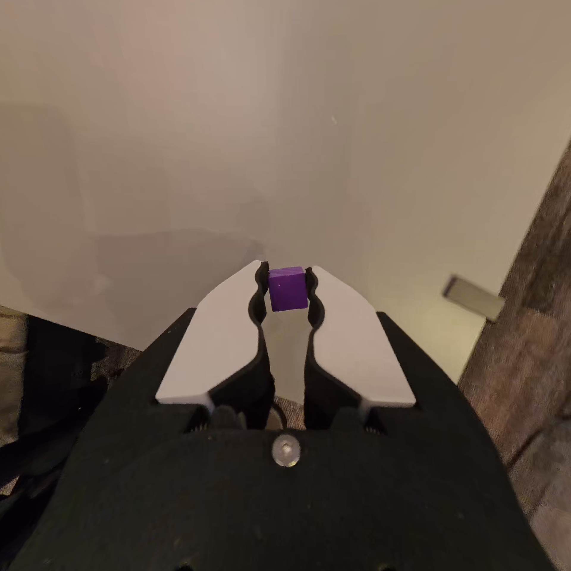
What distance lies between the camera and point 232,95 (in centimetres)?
17.1

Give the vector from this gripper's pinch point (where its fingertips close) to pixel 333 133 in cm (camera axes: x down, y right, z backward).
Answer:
(-10.1, 3.4, -3.1)

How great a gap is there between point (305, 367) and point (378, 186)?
150 millimetres

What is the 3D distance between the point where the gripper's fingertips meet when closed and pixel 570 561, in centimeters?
194.7

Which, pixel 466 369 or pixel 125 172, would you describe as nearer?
pixel 125 172

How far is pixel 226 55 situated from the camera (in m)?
0.168

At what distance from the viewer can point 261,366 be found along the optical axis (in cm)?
7.2

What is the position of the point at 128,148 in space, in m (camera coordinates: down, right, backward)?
(-0.101, -0.116, -0.176)

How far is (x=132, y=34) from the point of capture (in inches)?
6.53

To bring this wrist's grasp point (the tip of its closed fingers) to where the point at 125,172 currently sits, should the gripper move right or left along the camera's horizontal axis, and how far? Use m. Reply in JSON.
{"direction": "left", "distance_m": 0.119}

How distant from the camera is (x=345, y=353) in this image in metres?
0.075

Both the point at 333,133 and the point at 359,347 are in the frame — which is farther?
the point at 333,133

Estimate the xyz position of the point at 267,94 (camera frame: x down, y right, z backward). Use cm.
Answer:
(-13.6, -1.3, -17.1)

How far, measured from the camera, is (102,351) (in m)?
0.542

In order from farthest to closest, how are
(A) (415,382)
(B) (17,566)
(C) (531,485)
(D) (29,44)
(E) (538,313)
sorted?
(C) (531,485) > (E) (538,313) > (D) (29,44) > (A) (415,382) > (B) (17,566)

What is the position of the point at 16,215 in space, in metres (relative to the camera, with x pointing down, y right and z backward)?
(-0.053, -0.204, -0.182)

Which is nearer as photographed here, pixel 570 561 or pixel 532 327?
pixel 532 327

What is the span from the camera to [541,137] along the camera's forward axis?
17.5 centimetres

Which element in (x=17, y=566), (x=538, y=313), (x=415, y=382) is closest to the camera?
(x=17, y=566)

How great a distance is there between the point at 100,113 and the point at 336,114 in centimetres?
17.0

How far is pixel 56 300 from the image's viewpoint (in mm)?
191

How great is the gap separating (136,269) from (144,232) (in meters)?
0.030

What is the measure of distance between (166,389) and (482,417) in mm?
1303

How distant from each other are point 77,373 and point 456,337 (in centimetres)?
54.7

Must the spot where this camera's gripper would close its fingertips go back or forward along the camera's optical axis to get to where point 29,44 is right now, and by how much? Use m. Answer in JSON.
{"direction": "forward", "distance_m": 0.022}

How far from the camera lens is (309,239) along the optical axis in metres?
0.185

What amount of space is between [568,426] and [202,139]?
157.2 cm
